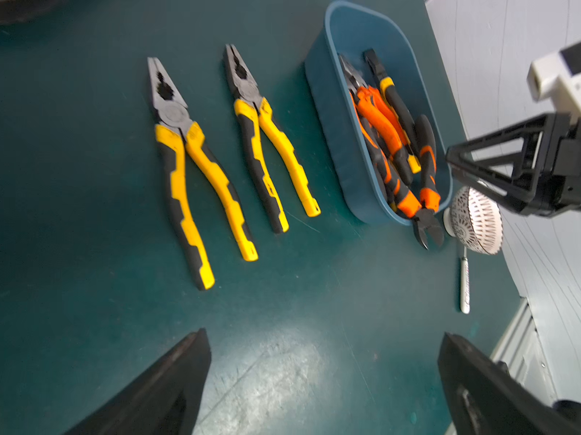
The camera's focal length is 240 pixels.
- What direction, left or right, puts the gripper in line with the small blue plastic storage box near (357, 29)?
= right
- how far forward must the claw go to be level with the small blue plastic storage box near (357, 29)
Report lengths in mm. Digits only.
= 310
